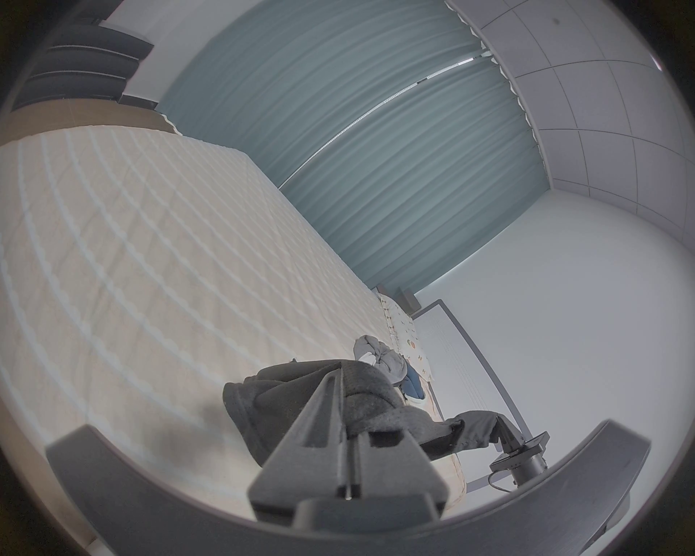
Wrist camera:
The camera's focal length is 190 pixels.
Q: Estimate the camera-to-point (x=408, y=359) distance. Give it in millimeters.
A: Around 1083 mm
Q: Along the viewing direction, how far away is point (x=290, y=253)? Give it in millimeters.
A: Around 745 mm
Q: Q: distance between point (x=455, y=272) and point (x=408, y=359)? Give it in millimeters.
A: Around 1212 mm
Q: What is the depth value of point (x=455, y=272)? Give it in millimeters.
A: Around 1824 mm
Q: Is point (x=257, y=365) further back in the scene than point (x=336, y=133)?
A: No
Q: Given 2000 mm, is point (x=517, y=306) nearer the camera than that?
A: Yes
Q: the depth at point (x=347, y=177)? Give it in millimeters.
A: Around 1427 mm
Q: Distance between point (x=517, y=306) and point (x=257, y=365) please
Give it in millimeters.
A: Around 1663 mm
